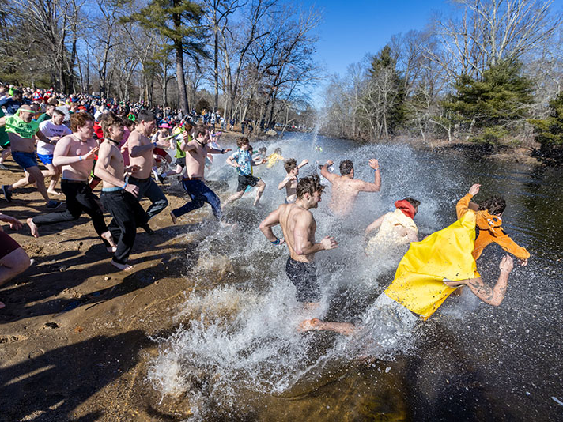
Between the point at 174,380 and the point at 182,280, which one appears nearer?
the point at 174,380

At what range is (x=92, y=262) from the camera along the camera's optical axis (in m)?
3.89

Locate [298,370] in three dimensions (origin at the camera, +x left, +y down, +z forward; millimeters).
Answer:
(-153, 1485, 2756)

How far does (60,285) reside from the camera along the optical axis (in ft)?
11.0

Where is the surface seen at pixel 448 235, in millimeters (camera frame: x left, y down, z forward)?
(-1476, 214, 2673)

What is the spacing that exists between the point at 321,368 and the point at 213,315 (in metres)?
1.27

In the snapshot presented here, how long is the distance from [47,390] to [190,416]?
1.11 meters

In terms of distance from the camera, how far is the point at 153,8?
1645 centimetres

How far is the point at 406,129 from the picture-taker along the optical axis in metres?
37.5

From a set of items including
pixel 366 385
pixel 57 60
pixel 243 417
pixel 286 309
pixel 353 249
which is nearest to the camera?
pixel 243 417

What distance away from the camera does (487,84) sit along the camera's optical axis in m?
25.0

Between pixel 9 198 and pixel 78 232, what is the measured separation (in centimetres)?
197

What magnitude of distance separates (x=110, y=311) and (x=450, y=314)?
13.8 feet

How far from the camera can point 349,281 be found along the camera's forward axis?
4469 millimetres

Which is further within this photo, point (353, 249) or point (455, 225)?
point (353, 249)

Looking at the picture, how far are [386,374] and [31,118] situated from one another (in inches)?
256

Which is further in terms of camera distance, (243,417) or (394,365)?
(394,365)

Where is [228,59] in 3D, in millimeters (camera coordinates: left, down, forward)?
(4609, -12951, 25057)

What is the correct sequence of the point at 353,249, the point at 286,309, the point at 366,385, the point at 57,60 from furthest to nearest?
1. the point at 57,60
2. the point at 353,249
3. the point at 286,309
4. the point at 366,385

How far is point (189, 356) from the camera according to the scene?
104 inches

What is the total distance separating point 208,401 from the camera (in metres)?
2.29

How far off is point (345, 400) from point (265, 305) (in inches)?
53.0

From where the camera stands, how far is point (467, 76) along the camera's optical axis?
26.5 metres
